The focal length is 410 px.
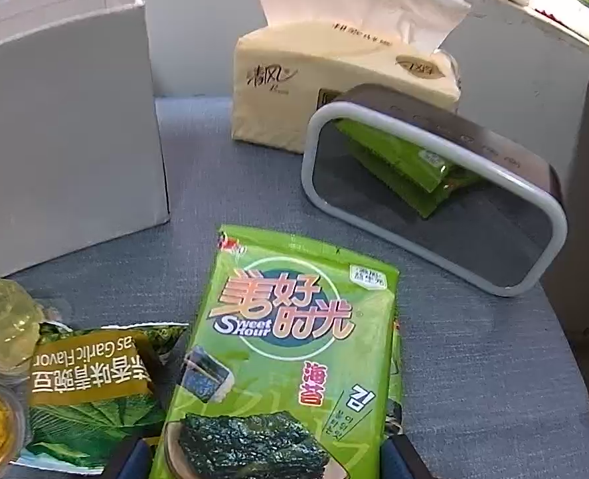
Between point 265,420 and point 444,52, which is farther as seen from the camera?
point 444,52

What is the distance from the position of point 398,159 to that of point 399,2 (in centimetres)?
11.1

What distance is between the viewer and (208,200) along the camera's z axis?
234 mm

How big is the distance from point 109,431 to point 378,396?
9.3 cm

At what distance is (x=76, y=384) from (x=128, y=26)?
0.139 metres

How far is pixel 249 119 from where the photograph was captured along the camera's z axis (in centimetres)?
26.5

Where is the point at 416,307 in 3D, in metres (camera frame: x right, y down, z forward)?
(0.060, 0.032, 0.195)

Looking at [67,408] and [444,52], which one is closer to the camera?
[67,408]

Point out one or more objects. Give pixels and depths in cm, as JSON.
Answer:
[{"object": "garlic-flavour pea packet", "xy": [97, 390], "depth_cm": 12.4}]

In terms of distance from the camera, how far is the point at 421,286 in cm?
20.5

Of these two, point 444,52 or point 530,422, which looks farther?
point 444,52

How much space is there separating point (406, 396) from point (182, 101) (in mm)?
288

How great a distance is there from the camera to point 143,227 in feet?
0.692

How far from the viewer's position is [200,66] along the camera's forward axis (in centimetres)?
40.6

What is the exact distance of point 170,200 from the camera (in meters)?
0.232

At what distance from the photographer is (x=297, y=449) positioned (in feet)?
0.360

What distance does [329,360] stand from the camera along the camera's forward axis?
5.28 inches

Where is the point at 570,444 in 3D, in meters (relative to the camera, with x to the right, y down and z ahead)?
(0.140, 0.089, 0.149)
